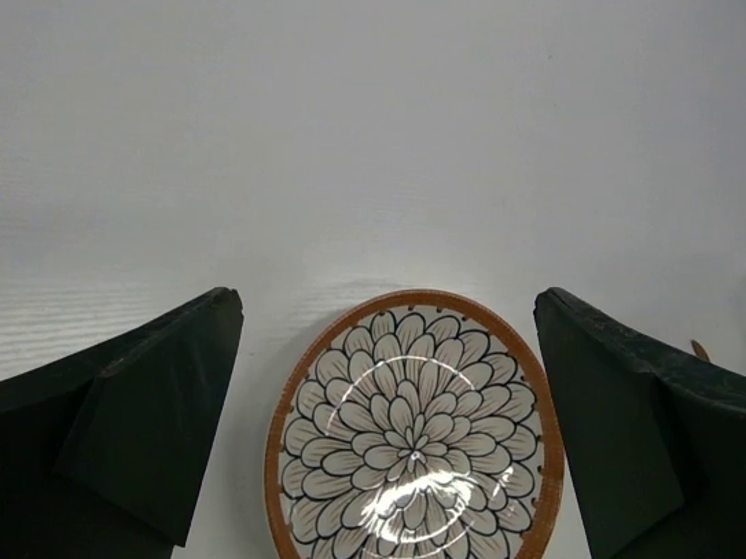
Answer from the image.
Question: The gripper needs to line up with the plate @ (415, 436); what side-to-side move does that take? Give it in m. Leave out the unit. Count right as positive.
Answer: 0.010

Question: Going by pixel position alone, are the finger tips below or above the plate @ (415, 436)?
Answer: Above.

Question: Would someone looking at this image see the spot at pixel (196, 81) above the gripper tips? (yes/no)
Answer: Yes.

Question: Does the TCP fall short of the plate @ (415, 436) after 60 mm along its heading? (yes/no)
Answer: No.

